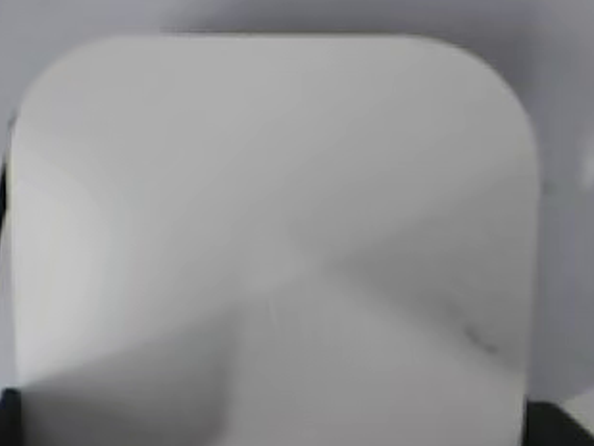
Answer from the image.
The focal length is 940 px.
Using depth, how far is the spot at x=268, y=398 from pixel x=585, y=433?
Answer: 0.036 m
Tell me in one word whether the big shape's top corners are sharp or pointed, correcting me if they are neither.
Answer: Rounded
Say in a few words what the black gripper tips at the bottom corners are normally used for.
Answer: gripping and holding objects
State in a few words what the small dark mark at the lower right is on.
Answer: on the large pale object
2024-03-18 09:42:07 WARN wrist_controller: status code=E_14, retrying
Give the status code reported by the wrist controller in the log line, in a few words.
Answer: E_14
